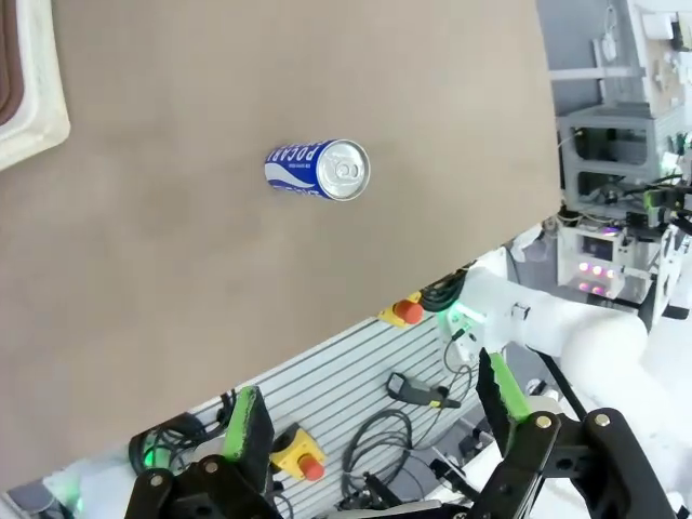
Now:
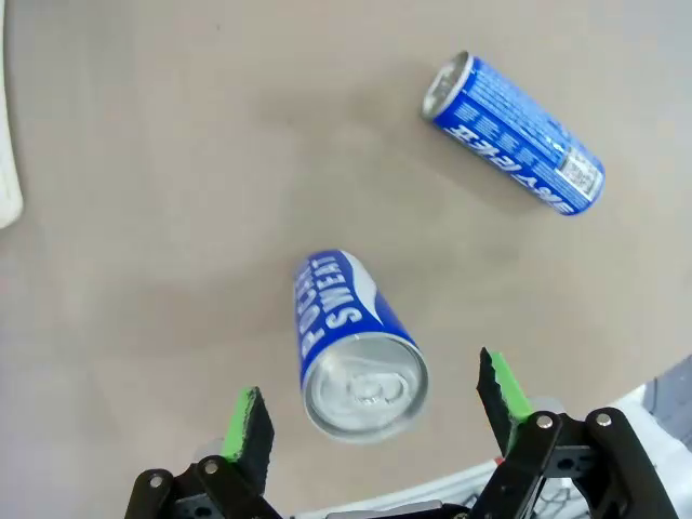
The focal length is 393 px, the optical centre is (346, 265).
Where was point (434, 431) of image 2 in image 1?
[362, 276]
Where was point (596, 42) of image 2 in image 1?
[429, 19]
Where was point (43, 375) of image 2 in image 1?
[74, 279]
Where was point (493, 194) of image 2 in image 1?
[373, 111]
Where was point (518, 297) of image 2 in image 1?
[397, 175]
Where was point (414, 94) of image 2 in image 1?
[324, 57]
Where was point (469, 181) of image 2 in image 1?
[358, 104]
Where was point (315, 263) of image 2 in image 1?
[282, 150]
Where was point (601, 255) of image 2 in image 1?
[446, 148]
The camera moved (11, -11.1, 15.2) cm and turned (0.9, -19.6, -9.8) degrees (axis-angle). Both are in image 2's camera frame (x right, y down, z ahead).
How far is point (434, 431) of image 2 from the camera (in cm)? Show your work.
Match in image 1: (362, 276)
Lens distortion: too large to triangulate
Estimated depth: about 32.9 cm
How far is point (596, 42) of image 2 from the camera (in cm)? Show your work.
Match in image 1: (429, 19)
Lens distortion: too large to triangulate
Estimated depth: about 25.2 cm
